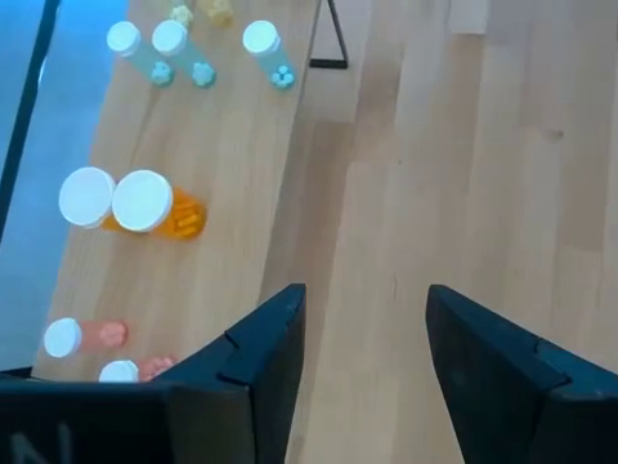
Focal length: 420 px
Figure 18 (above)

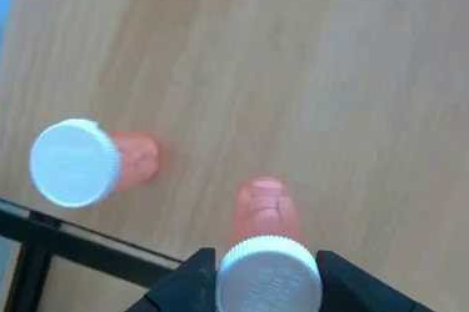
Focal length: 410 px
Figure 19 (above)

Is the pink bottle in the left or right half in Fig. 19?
left
